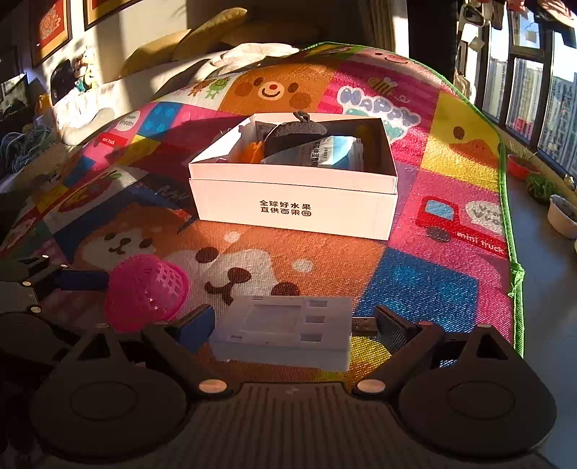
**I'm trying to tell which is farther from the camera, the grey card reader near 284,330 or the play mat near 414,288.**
It would be the play mat.

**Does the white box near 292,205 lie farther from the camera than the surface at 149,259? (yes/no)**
Yes.

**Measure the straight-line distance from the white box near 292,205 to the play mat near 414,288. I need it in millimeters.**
I'd say 129 mm.

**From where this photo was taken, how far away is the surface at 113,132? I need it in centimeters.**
The depth is 52.5 cm.

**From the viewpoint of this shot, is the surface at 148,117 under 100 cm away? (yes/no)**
Yes.

